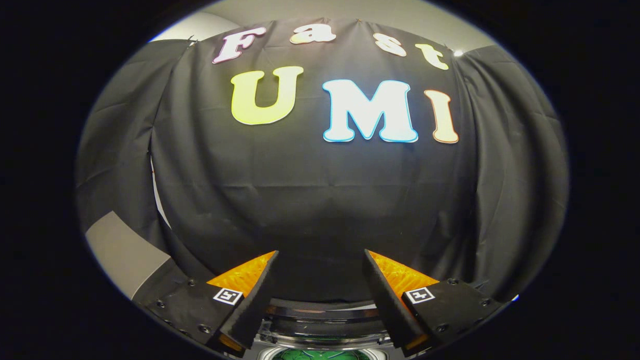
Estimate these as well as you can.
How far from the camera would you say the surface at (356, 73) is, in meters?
~0.578 meters
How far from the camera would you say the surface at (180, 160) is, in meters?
~0.603 meters
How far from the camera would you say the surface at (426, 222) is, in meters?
~0.679 meters
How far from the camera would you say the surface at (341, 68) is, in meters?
~0.583 meters
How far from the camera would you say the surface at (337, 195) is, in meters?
~0.650 meters
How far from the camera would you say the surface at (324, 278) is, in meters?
~0.731 meters
